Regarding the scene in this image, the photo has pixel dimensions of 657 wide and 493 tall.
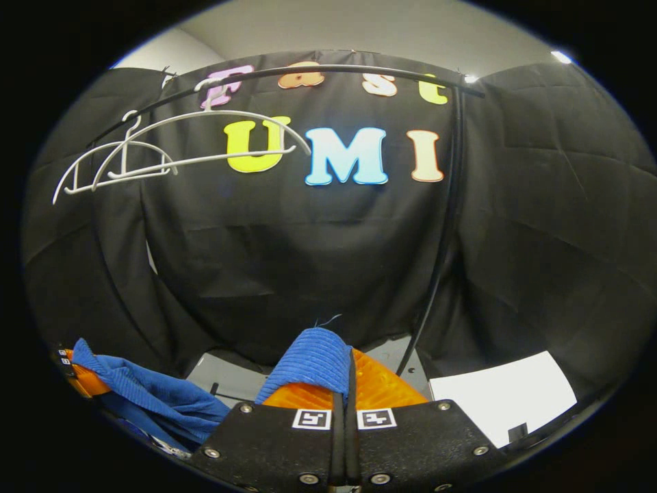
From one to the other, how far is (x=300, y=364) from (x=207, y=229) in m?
0.92

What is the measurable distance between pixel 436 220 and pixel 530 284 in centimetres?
58.4

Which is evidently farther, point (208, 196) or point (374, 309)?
point (374, 309)

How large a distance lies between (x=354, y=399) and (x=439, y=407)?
3.9 centimetres

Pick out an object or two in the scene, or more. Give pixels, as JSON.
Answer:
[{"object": "rail", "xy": [329, 68]}]

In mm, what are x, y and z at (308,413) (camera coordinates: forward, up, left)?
(62, -74, 10)

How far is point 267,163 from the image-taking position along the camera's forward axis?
820 millimetres

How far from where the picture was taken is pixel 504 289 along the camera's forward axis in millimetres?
677

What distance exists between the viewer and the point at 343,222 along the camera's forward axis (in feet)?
3.03

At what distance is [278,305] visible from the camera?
0.96 m

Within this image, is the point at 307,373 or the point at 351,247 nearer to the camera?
the point at 307,373

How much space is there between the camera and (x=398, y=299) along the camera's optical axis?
3.760ft

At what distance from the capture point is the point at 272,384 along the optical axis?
0.09m

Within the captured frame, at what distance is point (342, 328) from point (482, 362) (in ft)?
2.54

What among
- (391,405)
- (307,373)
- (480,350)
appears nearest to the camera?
(391,405)

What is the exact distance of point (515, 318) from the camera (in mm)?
592

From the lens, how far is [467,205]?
2.956 ft

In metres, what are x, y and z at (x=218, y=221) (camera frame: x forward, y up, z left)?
(0.854, 0.123, 0.472)
